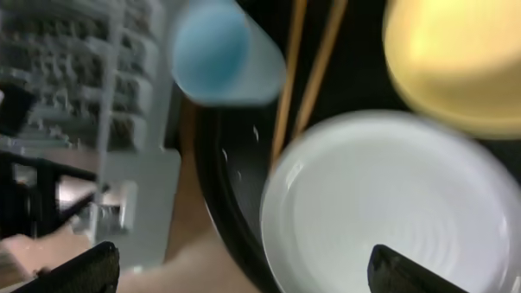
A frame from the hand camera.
Side of the gripper the bowl located at [452, 60] is on (as seen in the image): right
Best lateral move for the gripper to clear the plate located at [391, 207]: left.
Vertical direction in the photo, the plate located at [391, 207] to the bowl located at [452, 60]: up.
